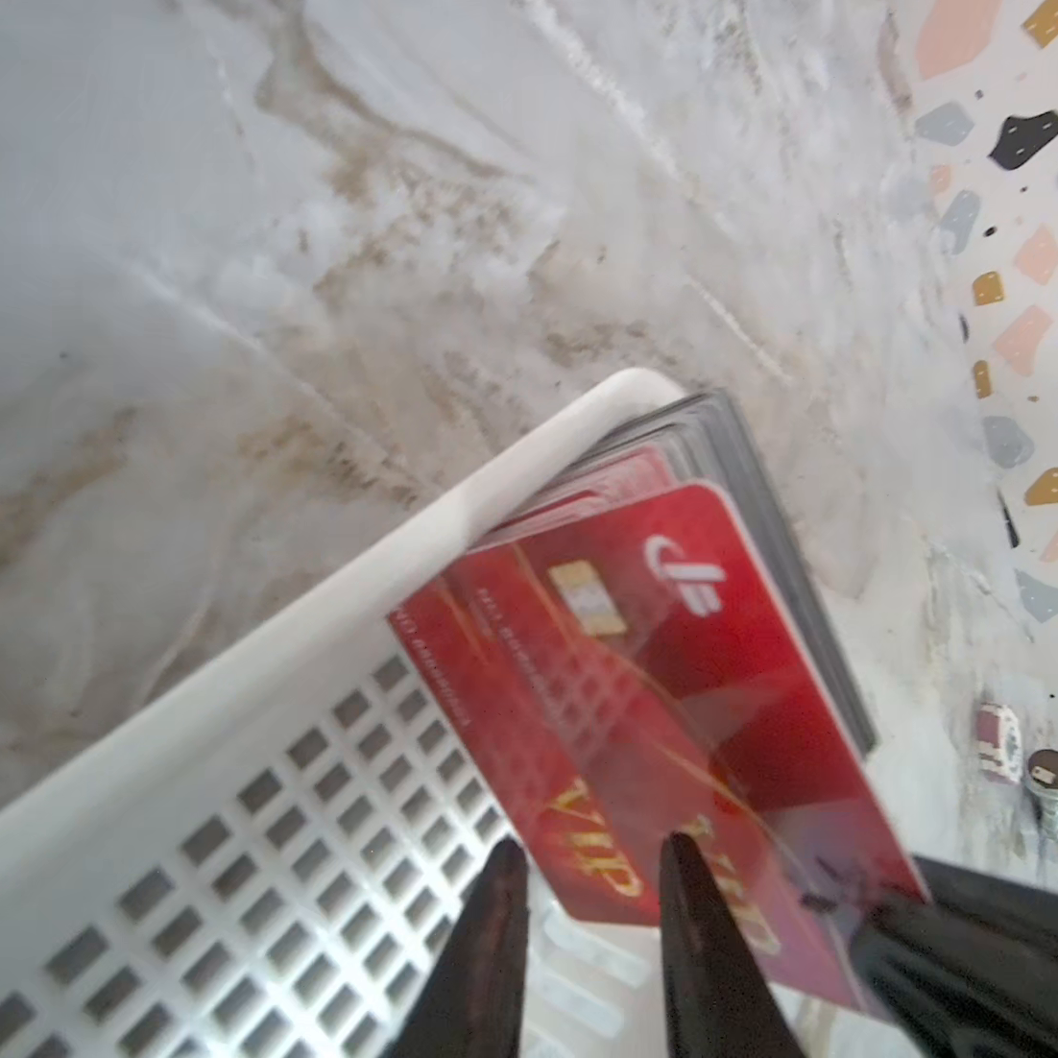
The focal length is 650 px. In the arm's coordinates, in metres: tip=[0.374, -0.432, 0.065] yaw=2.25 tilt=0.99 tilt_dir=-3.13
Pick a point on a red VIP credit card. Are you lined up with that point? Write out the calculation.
Red VIP credit card: pixel (627, 615)
Where the gripper would land if lowered vertically: (432, 823)
Gap right in the picture ≈ -0.007 m, ignoring height (the point only appears right of the landing spot because of the viewpoint)
Gap up in the picture ≈ 0.034 m
Picture right, in the arm's axes = (cos(yaw), sin(yaw)) = (cos(2.25), sin(2.25)) = (-0.628, 0.778)
Picture up, in the arm's axes = (-sin(yaw), cos(yaw)) = (-0.778, -0.628)
Move = gap right × picture right + gap up × picture up = -0.007 × (-0.628, 0.778) + 0.034 × (-0.778, -0.628) = (-0.022, -0.027) m
New position = tip + move = (0.374, -0.432) + (-0.022, -0.027) = (0.352, -0.459) m
Distance to move = √((-0.022)² + (-0.027)²) = 0.035 m
Lined up (within 0.02 m)? 0.035 ≥ 0.02, so no
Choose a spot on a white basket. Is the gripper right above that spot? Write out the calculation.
White basket: pixel (211, 896)
Where the gripper would land if lowered vertically: (432, 823)
Gap right in the picture ≈ -0.039 m
Gap up in the picture ≈ -0.005 m
Picture right, in the arm's axes = (cos(yaw), sin(yaw)) = (cos(2.25), sin(2.25)) = (-0.628, 0.778)
Picture up, in the arm's axes = (-sin(yaw), cos(yaw)) = (-0.778, -0.628)
Move = gap right × picture right + gap up × picture up = -0.039 × (-0.628, 0.778) + (-0.005) × (-0.778, -0.628) = (0.028, -0.027) m
New position = tip + move = (0.374, -0.432) + (0.028, -0.027) = (0.402, -0.459) m
Distance to move = √(0.028² + (-0.027)²) = 0.039 m
Lined up (within 0.02 m)? 0.039 ≥ 0.02, so no
